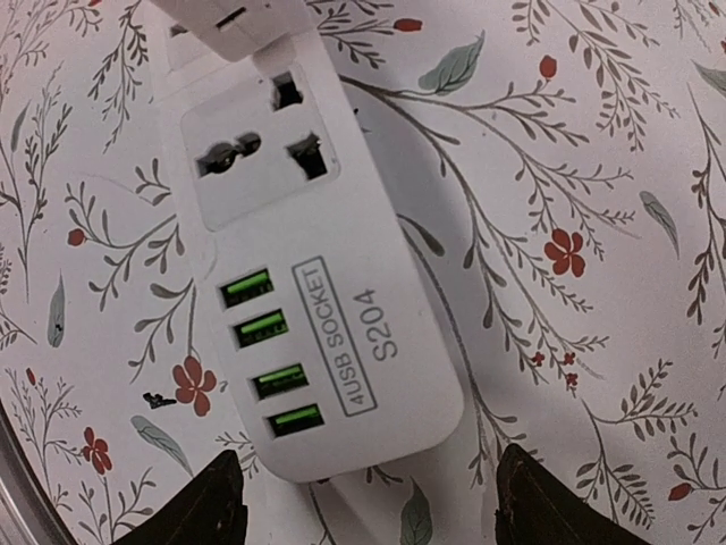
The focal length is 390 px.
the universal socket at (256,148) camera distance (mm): 89
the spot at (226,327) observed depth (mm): 82
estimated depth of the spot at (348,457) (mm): 77
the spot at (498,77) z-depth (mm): 109
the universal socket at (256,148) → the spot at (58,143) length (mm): 121
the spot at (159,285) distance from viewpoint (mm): 117
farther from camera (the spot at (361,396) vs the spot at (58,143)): spot at (58,143)
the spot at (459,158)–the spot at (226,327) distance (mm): 79
